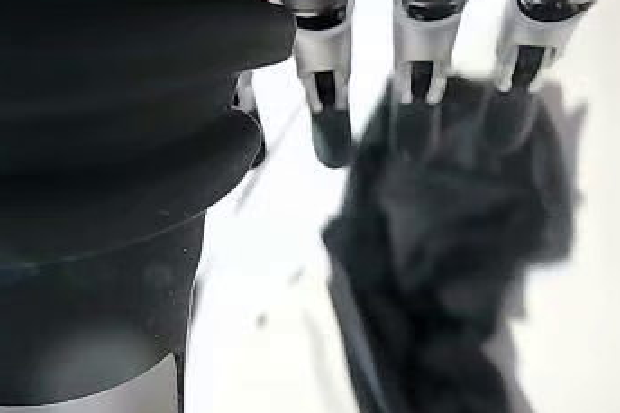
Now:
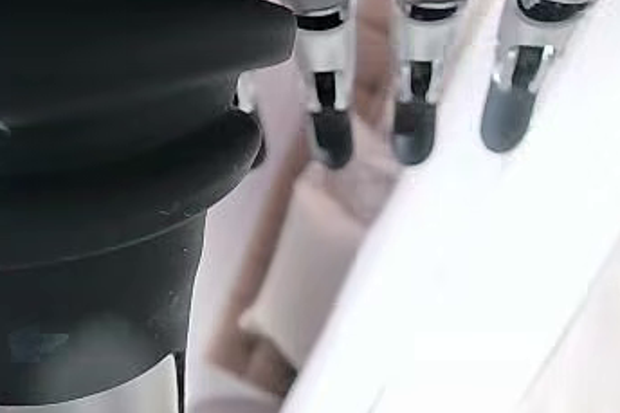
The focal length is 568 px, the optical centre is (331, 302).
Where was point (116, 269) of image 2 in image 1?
on the gripper
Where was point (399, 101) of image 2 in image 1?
on the gripper
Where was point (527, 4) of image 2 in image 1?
on the gripper
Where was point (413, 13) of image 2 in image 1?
on the gripper
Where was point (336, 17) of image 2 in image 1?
on the gripper
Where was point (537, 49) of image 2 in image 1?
on the gripper
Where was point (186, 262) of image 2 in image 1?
on the gripper
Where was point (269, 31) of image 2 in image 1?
on the gripper
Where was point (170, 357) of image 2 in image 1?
on the gripper
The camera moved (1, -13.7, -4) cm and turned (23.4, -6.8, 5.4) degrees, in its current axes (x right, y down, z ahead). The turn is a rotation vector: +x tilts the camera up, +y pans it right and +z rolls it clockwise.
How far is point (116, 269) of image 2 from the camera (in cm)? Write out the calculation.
In image 1: it moves with the camera, so can't triangulate
Depth by eye ~ 6.2 cm
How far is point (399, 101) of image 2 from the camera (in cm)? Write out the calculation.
In image 1: it moves with the camera, so can't triangulate
Depth by eye ~ 16.4 cm
